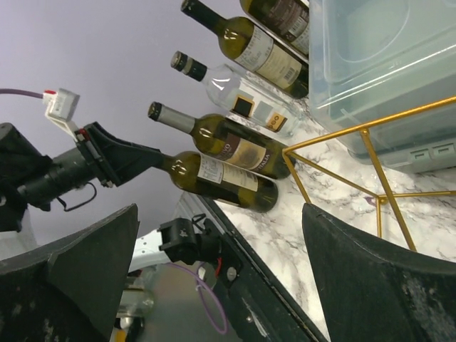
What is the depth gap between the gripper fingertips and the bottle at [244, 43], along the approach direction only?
15.5 inches
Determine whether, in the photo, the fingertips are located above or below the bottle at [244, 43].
below
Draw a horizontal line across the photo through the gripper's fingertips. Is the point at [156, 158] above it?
yes
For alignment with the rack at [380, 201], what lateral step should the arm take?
8.8 inches to the right
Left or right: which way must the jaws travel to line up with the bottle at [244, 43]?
right
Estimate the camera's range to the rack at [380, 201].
15.6 inches
